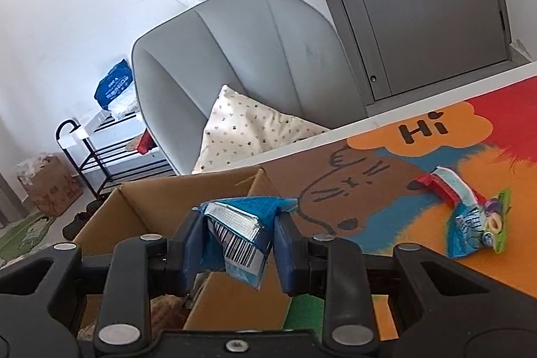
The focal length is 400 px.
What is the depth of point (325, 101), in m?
0.878
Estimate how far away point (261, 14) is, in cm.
87.2
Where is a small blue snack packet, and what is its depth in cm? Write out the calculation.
Pixel: (239, 224)
Endpoints: (223, 270), (251, 196)
Span in pixels = sqrt((251 - 223)^2 + (270 - 196)^2) = 79 px
Real span ≈ 2.7 cm
Distance from the camera = focal length * real span / span in pixels = 400 * 2.7 / 79 = 13.7 cm
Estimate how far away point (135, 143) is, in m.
2.118
